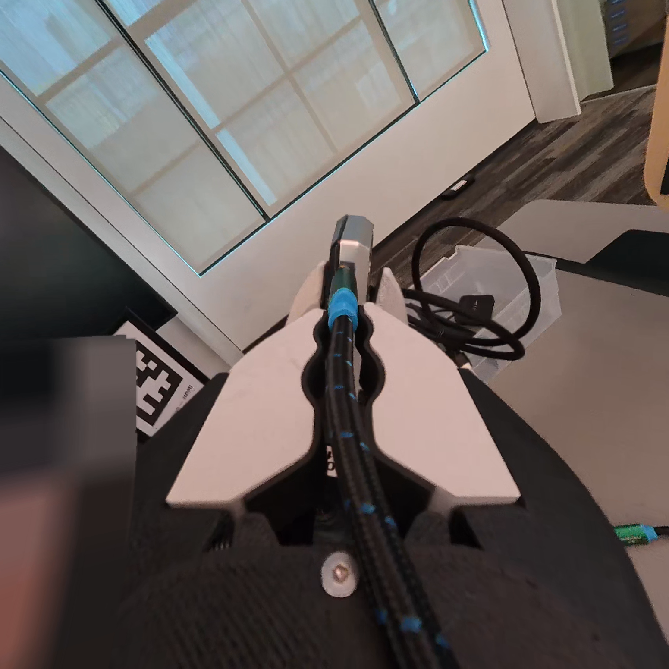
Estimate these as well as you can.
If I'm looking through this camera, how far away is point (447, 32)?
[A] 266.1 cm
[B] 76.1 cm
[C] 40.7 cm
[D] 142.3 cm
A
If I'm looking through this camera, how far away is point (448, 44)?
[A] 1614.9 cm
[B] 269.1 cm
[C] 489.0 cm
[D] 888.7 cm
B
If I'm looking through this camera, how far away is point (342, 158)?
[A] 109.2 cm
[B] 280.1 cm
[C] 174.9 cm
B
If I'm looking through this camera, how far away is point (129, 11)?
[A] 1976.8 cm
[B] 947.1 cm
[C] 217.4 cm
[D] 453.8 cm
C
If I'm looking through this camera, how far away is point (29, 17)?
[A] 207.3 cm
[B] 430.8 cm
A
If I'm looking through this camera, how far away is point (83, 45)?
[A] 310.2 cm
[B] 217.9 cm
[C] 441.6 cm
B
